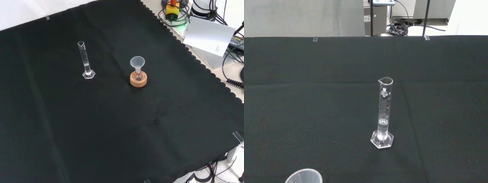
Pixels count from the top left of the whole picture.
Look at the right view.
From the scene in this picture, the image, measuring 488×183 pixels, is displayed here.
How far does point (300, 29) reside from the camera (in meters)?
2.05

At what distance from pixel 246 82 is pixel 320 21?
4.498 feet

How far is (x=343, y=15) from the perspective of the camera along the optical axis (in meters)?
2.05

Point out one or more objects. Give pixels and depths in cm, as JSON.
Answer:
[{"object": "cylinder", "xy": [384, 113], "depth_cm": 54.1}]

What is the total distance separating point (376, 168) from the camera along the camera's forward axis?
1.829ft

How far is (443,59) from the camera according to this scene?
36.35 inches

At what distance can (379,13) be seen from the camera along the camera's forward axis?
7.454ft

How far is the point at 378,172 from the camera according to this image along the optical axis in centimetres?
54.8

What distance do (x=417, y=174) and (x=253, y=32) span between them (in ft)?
6.36

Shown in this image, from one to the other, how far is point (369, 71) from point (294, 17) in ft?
4.56

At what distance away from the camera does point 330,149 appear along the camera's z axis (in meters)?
0.60

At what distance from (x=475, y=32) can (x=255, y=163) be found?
115.9 centimetres

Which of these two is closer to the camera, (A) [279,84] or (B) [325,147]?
(B) [325,147]

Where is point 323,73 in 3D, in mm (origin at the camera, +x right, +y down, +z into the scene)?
(-160, -69, 846)

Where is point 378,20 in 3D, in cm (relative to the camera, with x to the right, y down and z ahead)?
(11.6, -70.9, 231.4)

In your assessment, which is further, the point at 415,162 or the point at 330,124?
the point at 330,124

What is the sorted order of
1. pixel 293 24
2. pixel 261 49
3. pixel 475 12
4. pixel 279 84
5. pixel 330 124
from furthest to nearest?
1. pixel 293 24
2. pixel 475 12
3. pixel 261 49
4. pixel 279 84
5. pixel 330 124

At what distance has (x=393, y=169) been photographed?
1.820 feet
